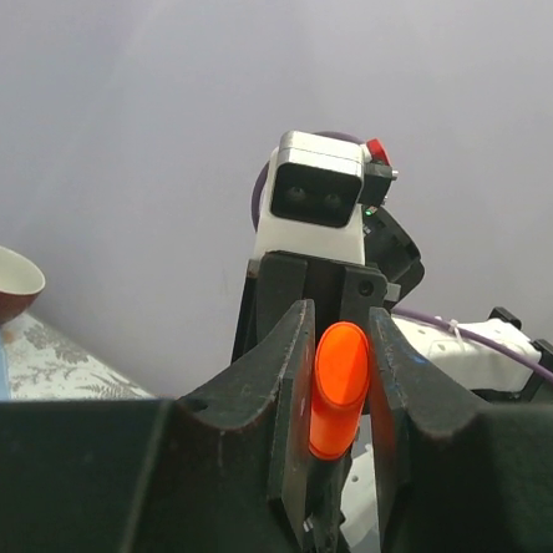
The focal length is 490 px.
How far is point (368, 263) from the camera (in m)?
0.301
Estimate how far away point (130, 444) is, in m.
0.032
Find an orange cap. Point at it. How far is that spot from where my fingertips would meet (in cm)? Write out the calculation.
Where the fingertips would meet: at (340, 317), depth ≈ 14.9 cm
Orange cap: at (343, 350), depth ≈ 12.4 cm
Forward = object depth - fingertip depth = 12.4 - 14.9 = -2.5 cm
Right of the fingertips ≈ 0.1 cm
Down from the fingertips ≈ 0.5 cm
Straight-line distance = √(forward² + right² + down²) = √((-2.5)² + 0.1² + 0.5²) = 2.6 cm
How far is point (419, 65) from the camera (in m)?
0.681
